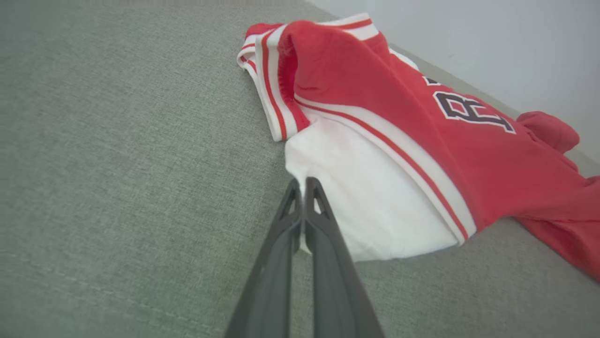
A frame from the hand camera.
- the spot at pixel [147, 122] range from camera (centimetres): 14.2
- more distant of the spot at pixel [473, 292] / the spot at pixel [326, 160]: spot at pixel [473, 292]
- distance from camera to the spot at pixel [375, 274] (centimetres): 13.9
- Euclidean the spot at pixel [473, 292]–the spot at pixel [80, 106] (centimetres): 28.3
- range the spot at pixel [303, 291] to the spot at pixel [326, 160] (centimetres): 7.4
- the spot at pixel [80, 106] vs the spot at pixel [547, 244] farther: spot at pixel [547, 244]
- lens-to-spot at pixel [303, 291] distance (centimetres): 12.5
